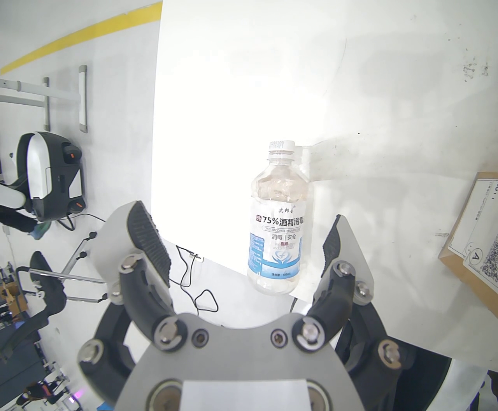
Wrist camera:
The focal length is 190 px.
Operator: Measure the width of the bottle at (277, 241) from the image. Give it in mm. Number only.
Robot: 61
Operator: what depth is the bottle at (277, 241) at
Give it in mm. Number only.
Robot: 205
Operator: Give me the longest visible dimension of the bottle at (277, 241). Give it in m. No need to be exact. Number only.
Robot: 0.17
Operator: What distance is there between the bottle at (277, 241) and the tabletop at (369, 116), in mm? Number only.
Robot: 168
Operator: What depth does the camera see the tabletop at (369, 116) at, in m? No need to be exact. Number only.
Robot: 0.20
